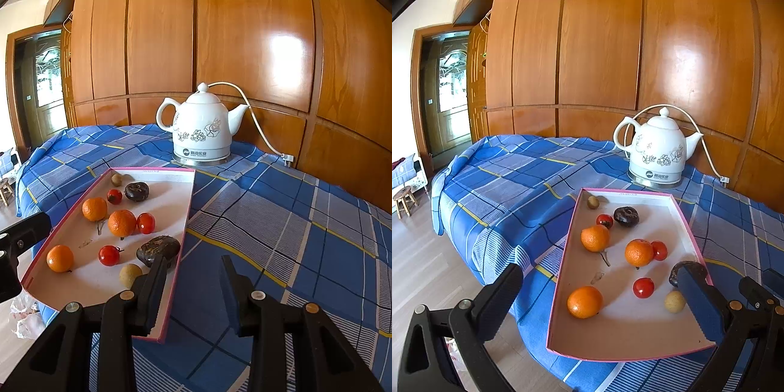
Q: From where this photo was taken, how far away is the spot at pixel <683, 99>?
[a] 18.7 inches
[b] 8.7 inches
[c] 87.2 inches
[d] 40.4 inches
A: a
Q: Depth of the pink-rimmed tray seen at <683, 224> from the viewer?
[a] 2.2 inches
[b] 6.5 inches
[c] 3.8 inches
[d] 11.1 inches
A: d
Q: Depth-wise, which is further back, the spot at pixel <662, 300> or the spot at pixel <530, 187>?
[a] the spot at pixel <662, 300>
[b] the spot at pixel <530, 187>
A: b
